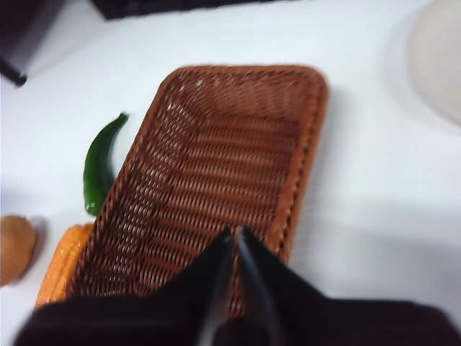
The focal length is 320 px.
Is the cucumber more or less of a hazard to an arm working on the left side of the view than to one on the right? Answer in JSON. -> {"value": "more"}
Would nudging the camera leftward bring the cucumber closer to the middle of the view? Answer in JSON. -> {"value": "yes"}
